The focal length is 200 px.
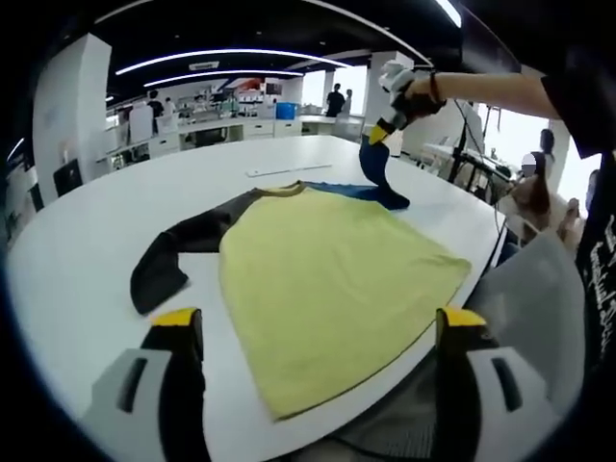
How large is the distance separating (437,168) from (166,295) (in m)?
2.825

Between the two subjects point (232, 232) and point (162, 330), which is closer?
point (162, 330)

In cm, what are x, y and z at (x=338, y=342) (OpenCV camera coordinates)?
(2.3, 12.3, 19.0)

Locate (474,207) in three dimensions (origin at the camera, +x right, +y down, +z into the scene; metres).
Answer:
(0.545, -0.066, 0.548)

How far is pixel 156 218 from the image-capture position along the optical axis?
344 millimetres

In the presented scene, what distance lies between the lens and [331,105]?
4566 millimetres

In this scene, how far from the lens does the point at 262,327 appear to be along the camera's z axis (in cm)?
19.6

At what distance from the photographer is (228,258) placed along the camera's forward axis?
0.279 m

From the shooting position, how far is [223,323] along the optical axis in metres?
0.193

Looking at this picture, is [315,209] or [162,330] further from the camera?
[315,209]

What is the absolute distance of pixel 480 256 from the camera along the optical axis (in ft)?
1.066

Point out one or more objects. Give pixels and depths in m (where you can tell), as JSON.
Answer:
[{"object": "yellow shirt", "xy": [327, 279], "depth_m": 0.265}, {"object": "thin white strip", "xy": [288, 170], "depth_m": 0.619}, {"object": "white table", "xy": [87, 241]}, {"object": "person", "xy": [597, 220]}, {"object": "blue sleeve", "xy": [377, 173], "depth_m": 0.444}, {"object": "black sleeve", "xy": [173, 255], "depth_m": 0.258}]

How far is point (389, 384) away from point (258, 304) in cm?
17.2

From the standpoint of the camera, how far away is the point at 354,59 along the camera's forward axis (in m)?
4.378

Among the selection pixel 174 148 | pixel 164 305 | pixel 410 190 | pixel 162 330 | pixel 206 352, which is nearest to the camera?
pixel 162 330

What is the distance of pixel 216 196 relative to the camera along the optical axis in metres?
0.441

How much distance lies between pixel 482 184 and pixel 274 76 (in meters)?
7.157

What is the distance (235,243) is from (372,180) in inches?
13.32
